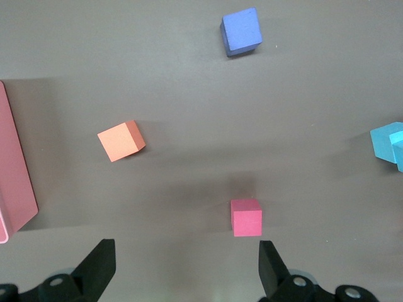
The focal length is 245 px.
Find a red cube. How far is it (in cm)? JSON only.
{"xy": [246, 218], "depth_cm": 50.2}
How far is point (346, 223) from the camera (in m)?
0.571
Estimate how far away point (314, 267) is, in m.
0.598
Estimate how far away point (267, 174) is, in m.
0.543
